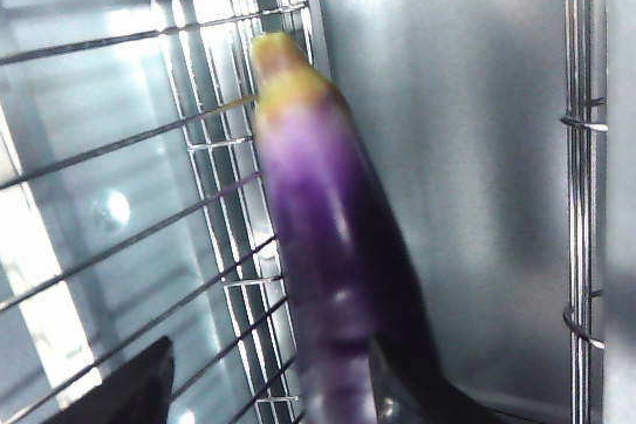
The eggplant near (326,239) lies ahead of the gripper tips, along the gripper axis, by 0.018 m.
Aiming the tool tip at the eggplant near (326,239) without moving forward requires 0.013 m right and 0.021 m up.
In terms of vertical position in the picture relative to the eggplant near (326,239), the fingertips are further down.
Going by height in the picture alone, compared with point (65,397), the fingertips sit higher.
